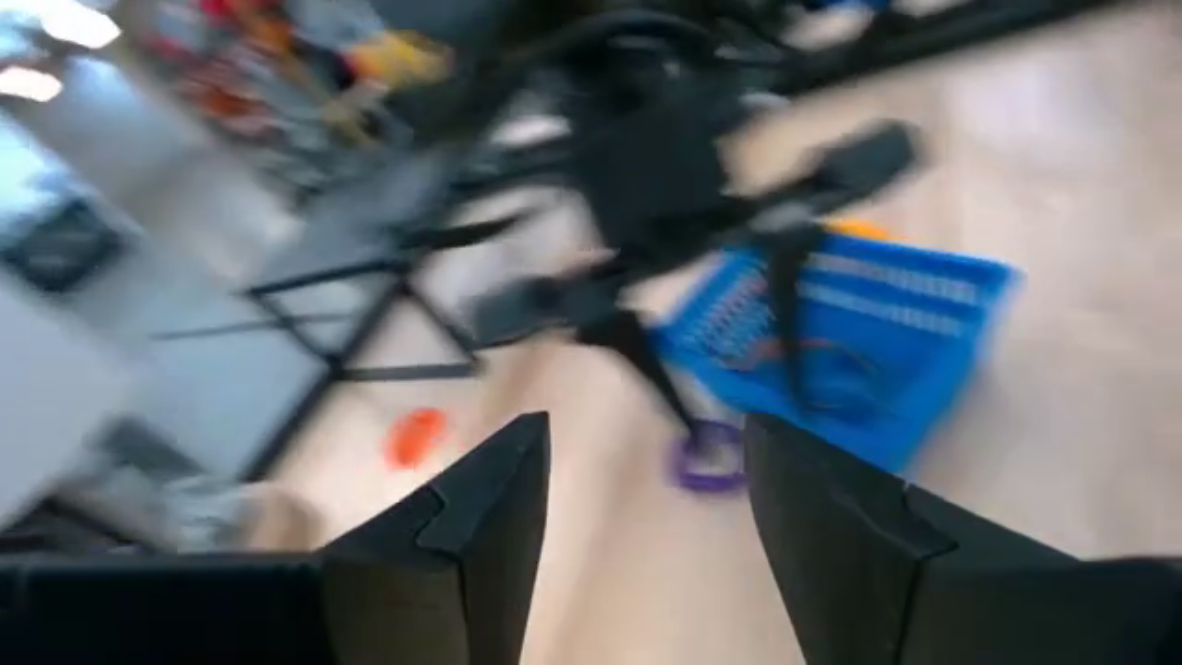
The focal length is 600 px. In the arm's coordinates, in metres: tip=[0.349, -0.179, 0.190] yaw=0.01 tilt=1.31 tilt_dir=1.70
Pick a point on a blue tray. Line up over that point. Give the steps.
Blue tray: at (900, 303)
Spot straight below the gripper: below the picture
Error right in the picture ≈ 0.102 m
Error up in the picture ≈ 0.202 m
Picture right, in the arm's axes = (cos(yaw), sin(yaw)) = (cos(0.01), sin(0.01)) = (1.000, 0.010)
Picture up, in the arm's axes = (-sin(yaw), cos(yaw)) = (-0.010, 1.000)
Move = error right × picture right + error up × picture up = 0.102 × (1.000, 0.010) + 0.202 × (-0.010, 1.000) = (0.100, 0.203) m
Goal = tip + move = (0.349, -0.179) + (0.100, 0.203) = (0.449, 0.024) m
Distance to move = √(0.100² + 0.203²) = 0.226 m
Lined up before the move (within 0.02 m)? 0.226 ≥ 0.02, so no
